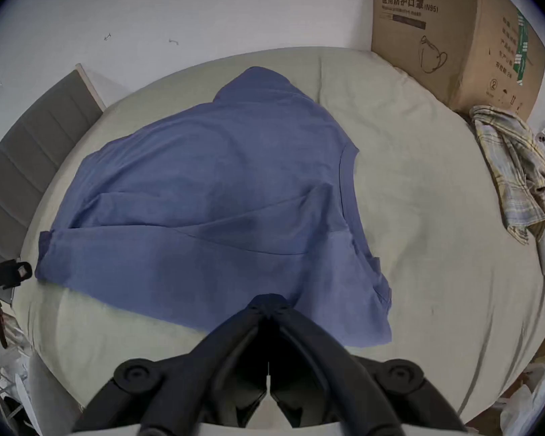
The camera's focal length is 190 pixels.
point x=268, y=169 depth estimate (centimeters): 23.5
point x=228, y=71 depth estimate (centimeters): 49.9
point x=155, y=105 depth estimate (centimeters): 44.4
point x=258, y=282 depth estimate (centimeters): 16.4
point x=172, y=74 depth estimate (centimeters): 67.5
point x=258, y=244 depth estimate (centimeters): 18.0
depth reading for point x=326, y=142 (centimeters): 24.9
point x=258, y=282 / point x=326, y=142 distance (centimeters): 20.4
